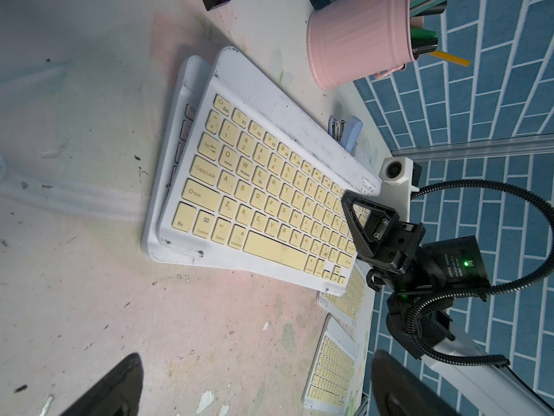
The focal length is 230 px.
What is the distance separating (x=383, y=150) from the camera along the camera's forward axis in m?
0.657

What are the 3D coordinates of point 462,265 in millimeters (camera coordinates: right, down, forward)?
(217, 64, 292)

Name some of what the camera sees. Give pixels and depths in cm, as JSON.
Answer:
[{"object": "pink-keyed keypad", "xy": [185, 125], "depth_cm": 17.4}]

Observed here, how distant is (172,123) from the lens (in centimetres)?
16.8

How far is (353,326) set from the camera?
1.807ft

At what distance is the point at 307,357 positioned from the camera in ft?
1.253

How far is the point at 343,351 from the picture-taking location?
0.507 metres

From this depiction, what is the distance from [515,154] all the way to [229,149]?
80.3 centimetres

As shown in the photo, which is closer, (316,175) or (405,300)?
(316,175)

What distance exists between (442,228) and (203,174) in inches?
29.99

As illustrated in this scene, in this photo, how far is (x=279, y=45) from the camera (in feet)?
0.908

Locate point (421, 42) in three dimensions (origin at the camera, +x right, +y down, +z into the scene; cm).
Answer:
(17.0, -18.3, 30.4)

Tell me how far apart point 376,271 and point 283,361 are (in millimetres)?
174

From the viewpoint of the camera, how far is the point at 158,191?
0.160 m

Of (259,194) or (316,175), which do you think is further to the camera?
(316,175)

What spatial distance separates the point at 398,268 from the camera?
266 mm

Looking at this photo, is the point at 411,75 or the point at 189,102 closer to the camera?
the point at 189,102

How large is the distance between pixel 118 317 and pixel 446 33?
0.546 metres
